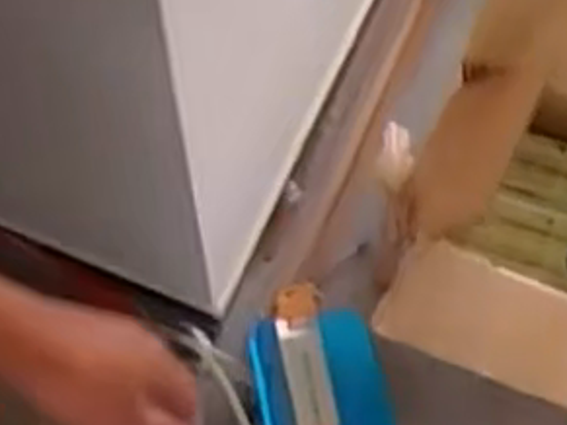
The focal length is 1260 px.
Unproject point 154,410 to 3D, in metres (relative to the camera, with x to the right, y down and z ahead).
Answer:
(-0.072, 0.111, 0.712)

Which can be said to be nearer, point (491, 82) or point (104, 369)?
point (104, 369)

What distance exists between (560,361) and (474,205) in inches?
8.04

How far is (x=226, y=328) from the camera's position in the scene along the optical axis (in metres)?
1.585

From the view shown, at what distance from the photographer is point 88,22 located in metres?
1.137

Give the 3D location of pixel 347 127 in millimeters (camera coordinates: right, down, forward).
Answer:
(87, -115, 1701)

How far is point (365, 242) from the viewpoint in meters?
1.646

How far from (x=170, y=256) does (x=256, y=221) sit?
0.187 meters

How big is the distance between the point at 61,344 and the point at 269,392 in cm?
92.5

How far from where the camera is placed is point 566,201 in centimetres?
162.8

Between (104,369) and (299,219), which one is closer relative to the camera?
(104,369)

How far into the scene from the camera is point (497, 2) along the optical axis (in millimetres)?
1546

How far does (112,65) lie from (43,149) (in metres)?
0.151

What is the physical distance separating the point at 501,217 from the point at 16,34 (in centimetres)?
70.8

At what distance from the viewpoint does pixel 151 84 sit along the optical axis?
46.51 inches

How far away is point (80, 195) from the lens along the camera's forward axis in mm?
1359

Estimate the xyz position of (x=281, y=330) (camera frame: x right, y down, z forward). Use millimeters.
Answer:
(-2, 148, 1587)

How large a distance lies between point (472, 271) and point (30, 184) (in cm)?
50.1

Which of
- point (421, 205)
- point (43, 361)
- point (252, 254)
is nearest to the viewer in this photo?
point (43, 361)

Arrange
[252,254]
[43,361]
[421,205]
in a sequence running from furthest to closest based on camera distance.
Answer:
[252,254] > [421,205] > [43,361]

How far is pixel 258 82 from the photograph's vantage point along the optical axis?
1497 mm

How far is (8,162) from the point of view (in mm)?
1298
